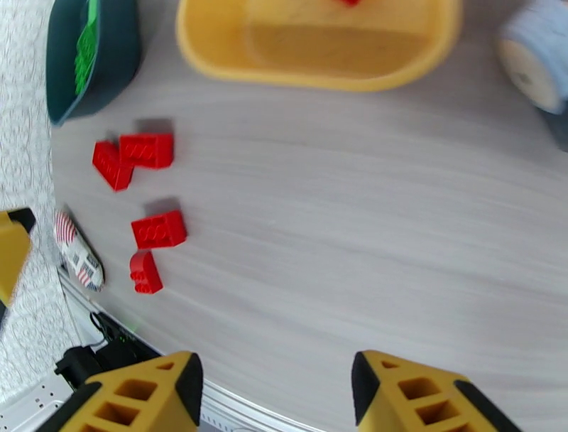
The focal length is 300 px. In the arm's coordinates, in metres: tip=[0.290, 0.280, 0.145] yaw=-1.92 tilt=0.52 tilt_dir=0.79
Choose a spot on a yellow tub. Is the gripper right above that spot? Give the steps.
Yellow tub: pixel (371, 45)
Going straight down, the gripper lands at: (372, 245)
Error right in the image ≈ 0.000 m
Error up in the image ≈ 0.135 m
Image right, in the arm's axes = (cos(yaw), sin(yaw)) = (cos(-1.92), sin(-1.92)) = (-0.342, -0.940)
Image up, in the arm's axes = (-sin(yaw), cos(yaw)) = (0.940, -0.342)
Move = error right × image right + error up × image up = 0.000 × (-0.342, -0.940) + 0.135 × (0.940, -0.342) = (0.127, -0.046) m
Goal = tip + move = (0.290, 0.280) + (0.127, -0.046) = (0.417, 0.234) m
Distance to move = √(0.127² + (-0.046)²) = 0.135 m
Lined up (within 0.02 m)? 0.135 ≥ 0.02, so no
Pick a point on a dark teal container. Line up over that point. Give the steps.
Dark teal container: pixel (119, 50)
Going straight down, the gripper lands at: (372, 245)
Error right in the image ≈ -0.225 m
Error up in the image ≈ 0.174 m
Image right, in the arm's axes = (cos(yaw), sin(yaw)) = (cos(-1.92), sin(-1.92)) = (-0.342, -0.940)
Image up, in the arm's axes = (-sin(yaw), cos(yaw)) = (0.940, -0.342)
Move = error right × image right + error up × image up = -0.225 × (-0.342, -0.940) + 0.174 × (0.940, -0.342) = (0.241, 0.152) m
Goal = tip + move = (0.290, 0.280) + (0.241, 0.152) = (0.531, 0.432) m
Distance to move = √(0.241² + 0.152²) = 0.285 m
Already lined up (within 0.02 m)? 0.285 ≥ 0.02, so no
